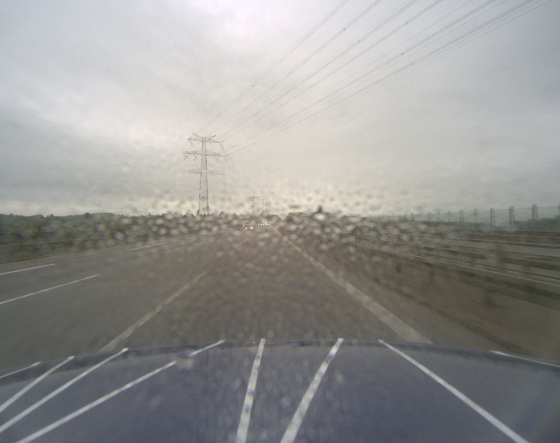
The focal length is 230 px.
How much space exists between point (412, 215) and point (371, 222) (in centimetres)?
1613

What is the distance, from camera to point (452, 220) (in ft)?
110

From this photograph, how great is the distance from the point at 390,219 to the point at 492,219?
2160 cm

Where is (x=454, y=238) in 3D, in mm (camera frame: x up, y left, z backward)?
(-874, -9048, -12790)

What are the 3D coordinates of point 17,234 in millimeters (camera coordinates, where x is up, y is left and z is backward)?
(-774, 16420, -13103)

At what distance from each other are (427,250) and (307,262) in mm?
4584

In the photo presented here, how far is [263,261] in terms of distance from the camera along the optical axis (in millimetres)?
10898

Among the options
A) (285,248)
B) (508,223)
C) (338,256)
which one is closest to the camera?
(338,256)

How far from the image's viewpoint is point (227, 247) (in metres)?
16.6

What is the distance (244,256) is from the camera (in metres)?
12.0

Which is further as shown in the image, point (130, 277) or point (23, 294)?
point (130, 277)

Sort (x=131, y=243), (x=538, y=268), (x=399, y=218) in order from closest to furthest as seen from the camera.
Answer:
(x=538, y=268)
(x=131, y=243)
(x=399, y=218)

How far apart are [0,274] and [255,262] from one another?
397 inches

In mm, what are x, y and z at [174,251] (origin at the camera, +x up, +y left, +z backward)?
(-1992, 7014, -14628)

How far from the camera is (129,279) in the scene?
286 inches

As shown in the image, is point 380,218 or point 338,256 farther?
point 380,218

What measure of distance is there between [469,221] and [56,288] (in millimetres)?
38767

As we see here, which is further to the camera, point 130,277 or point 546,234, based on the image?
point 546,234

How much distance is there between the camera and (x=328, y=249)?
14104mm

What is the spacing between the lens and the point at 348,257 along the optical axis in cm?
1071

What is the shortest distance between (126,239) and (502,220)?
131ft

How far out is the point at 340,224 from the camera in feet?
268

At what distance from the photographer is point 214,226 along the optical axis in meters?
65.6
